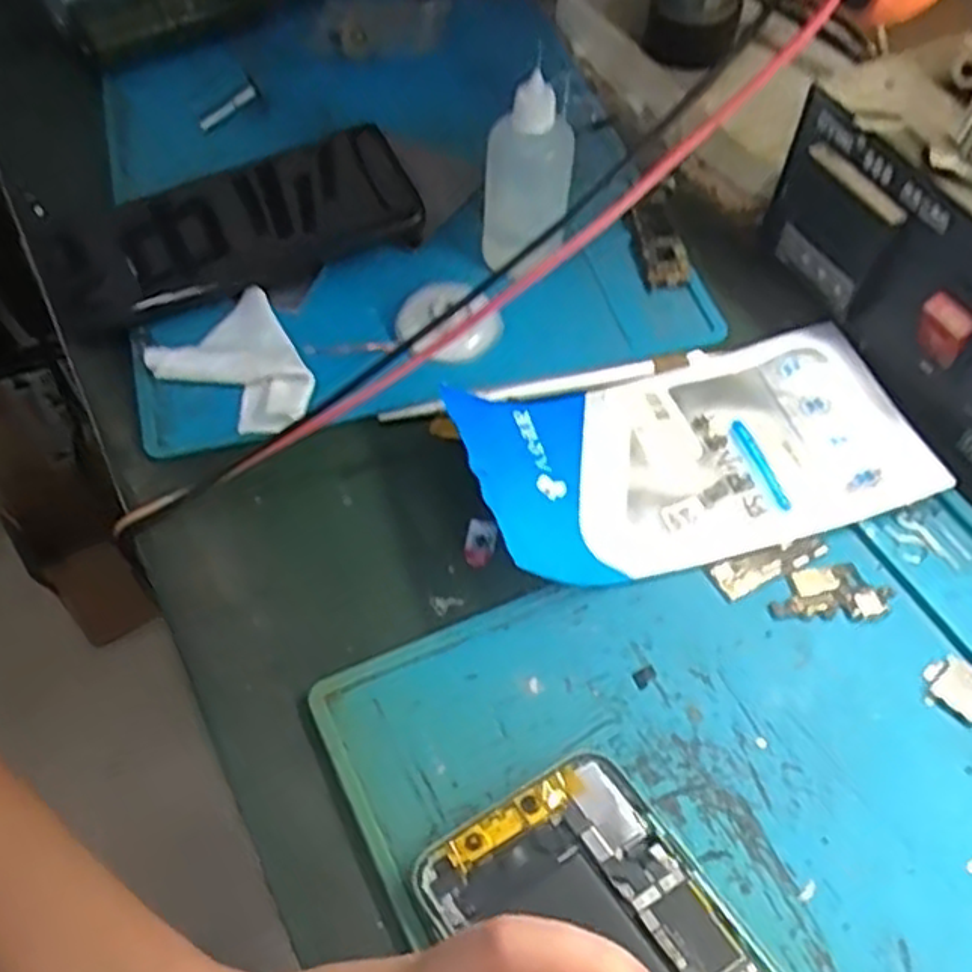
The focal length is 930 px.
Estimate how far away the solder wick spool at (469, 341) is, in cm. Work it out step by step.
Edge pixels: (394, 322), (503, 322)
Physical size ≈ 4.7 cm
Size in pixels = 503 − 394 = 109 px
Distance from the camera = focal length × physical size ÷ size in pixels = 930 × 4.7 ÷ 109 = 40.1 cm
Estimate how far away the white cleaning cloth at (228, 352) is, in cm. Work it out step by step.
Edge pixels: (215, 325), (279, 432)
Physical size ≈ 5.2 cm
Size in pixels = √((279 − 215)² + (432 − 325)²) = 125 px
Distance from the camera = focal length × physical size ÷ size in pixels = 930 × 5.2 ÷ 125 = 38.7 cm
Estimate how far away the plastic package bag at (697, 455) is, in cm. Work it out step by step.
Edge pixels: (481, 496), (906, 420)
Physical size ≈ 16.1 cm
Size in pixels = √((906 − 481)² + (496 − 420)²) = 432 px
Distance from the camera = focal length × physical size ÷ size in pixels = 930 × 16.1 ÷ 432 = 34.7 cm
